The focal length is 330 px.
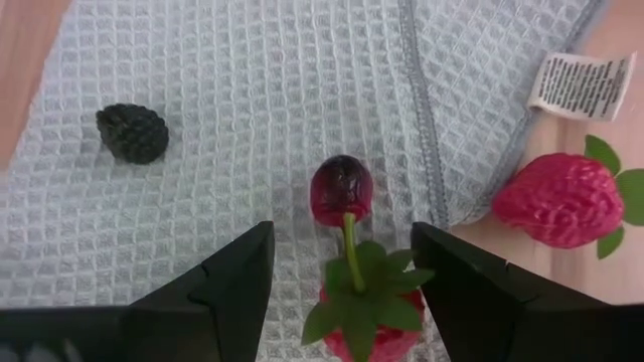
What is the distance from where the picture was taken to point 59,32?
0.139 metres

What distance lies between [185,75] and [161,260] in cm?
7.4

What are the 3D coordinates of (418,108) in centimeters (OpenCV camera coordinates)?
(3.8, -2.8, 12.6)

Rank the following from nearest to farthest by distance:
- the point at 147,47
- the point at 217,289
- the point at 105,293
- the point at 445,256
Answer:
the point at 217,289
the point at 445,256
the point at 105,293
the point at 147,47

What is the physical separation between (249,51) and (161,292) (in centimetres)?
10.6

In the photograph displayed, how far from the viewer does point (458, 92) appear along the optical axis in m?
0.129

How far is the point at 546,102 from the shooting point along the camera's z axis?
0.123 metres

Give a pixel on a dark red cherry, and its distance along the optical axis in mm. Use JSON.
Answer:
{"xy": [342, 188], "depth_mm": 101}

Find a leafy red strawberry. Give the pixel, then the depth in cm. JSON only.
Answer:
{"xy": [358, 327], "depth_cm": 8.5}

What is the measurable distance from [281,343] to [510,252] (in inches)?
3.51

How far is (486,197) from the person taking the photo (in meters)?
0.115

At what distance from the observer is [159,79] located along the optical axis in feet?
0.442

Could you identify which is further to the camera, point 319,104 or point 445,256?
point 319,104

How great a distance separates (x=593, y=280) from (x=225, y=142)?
0.477ft

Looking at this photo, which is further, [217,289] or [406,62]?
[406,62]

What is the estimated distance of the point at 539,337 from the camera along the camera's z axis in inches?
2.22

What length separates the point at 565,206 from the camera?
98 mm

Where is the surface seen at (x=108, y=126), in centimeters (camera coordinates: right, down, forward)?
(-7.5, -1.9, 11.5)

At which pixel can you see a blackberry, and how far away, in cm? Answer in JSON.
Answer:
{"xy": [132, 133], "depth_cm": 11.7}

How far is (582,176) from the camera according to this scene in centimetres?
9.6
